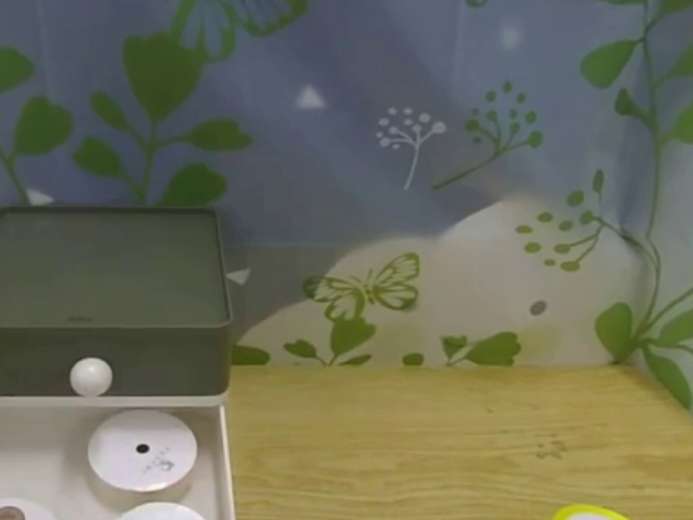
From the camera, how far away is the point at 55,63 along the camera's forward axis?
1.836ft

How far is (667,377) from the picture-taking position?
0.847 meters

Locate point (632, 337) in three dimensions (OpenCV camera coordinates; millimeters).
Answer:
(289, 88, 861)

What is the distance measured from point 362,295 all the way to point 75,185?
1.000 ft

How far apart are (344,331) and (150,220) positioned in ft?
0.809

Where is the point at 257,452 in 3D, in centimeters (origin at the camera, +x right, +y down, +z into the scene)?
(-8.3, 19.4, 68.7)

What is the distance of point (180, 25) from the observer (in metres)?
0.558

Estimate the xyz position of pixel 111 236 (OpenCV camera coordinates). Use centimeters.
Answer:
(-20.3, -2.1, 62.1)

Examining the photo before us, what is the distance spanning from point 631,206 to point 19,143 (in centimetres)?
57.2

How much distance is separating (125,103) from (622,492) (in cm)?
56.3

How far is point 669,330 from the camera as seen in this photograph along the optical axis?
0.829m

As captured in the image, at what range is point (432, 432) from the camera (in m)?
0.740

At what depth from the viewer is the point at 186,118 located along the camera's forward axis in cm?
61.2

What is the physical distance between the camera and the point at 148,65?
0.573 m

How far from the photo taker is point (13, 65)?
0.552m

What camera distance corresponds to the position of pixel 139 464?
518mm
